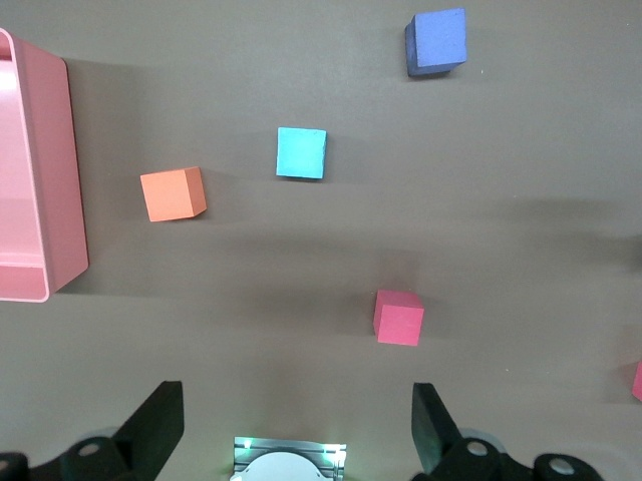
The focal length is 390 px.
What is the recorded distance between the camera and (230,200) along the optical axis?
0.565m

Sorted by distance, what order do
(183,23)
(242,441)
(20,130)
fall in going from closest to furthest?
(183,23)
(20,130)
(242,441)

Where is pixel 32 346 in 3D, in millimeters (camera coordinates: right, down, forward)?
(-475, 165, 628)

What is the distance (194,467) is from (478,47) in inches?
31.90

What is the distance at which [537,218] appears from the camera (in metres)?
0.570

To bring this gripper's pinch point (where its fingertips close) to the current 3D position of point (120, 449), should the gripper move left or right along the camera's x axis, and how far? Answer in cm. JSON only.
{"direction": "left", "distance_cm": 4.8}

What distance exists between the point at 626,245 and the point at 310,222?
0.476 meters

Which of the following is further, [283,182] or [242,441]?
[242,441]

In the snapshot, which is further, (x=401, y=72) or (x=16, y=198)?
(x=16, y=198)

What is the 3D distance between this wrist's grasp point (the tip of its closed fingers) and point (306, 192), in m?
0.421

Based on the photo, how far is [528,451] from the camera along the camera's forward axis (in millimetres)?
675

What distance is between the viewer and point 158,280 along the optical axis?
1.959 feet

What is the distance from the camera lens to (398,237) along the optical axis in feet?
1.898

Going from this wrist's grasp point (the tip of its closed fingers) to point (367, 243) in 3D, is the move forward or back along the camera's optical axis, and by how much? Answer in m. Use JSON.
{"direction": "forward", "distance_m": 0.416}

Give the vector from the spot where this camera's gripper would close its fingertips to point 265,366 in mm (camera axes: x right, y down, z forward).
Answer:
(-86, 136, 470)

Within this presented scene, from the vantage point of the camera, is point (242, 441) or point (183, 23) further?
point (242, 441)

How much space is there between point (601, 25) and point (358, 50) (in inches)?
12.50

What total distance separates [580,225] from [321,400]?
48.7cm

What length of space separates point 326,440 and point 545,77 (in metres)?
0.655

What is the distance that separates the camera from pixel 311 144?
0.485 metres

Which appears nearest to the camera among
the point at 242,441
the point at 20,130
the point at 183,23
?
the point at 183,23

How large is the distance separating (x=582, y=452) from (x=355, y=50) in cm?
76.1

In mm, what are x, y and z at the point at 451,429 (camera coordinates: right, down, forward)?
(39, 56, 116)

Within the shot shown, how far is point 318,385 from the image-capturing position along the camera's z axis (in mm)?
642

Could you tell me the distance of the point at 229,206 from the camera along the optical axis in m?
0.567

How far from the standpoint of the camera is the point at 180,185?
50.1 cm

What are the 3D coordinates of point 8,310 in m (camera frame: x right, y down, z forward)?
(-0.501, 0.104, 0.612)
